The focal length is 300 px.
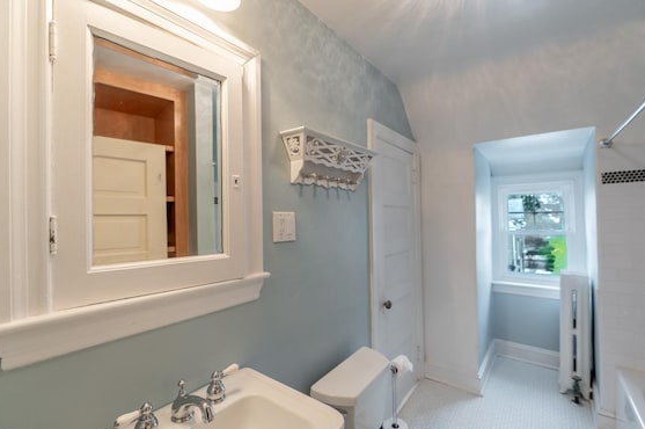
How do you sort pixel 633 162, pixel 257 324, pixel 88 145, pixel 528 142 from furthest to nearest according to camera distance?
pixel 528 142, pixel 633 162, pixel 257 324, pixel 88 145

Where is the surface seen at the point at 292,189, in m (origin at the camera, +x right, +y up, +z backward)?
(-0.13, 0.11, -1.35)

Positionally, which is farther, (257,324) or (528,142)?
(528,142)

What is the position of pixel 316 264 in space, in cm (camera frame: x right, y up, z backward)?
(-3, -24, -146)

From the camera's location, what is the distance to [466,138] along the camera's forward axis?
233cm

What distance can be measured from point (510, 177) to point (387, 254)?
6.36 feet

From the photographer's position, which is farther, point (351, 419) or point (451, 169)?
point (451, 169)

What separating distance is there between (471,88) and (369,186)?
1.07m

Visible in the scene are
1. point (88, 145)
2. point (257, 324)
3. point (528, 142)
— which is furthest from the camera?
point (528, 142)

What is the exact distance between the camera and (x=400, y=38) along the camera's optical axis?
170cm

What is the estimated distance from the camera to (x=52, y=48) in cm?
72

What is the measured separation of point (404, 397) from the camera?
2248 millimetres

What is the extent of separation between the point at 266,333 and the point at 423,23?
1.68m

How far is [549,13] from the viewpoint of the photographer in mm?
1474

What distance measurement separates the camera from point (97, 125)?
0.82 meters

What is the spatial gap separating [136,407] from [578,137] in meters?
2.82

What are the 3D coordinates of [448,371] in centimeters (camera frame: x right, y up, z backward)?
(102, -126, -245)

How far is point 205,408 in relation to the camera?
0.83 m

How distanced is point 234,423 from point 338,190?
1.08 m

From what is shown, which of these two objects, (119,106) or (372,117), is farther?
(372,117)

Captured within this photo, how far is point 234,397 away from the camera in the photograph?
0.95 meters

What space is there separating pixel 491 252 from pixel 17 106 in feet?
11.4

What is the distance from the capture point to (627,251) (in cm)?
177
